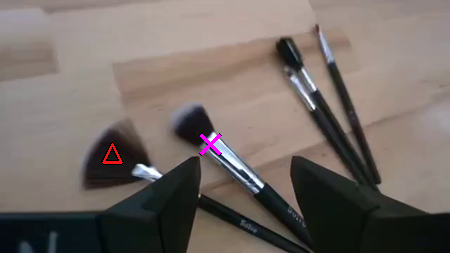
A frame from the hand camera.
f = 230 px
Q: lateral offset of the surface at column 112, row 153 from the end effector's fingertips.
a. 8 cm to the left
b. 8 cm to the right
a
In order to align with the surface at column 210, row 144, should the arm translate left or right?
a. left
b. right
a
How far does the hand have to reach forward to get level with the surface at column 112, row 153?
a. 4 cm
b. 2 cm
b
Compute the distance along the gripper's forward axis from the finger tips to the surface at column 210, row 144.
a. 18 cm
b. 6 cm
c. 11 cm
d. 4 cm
d
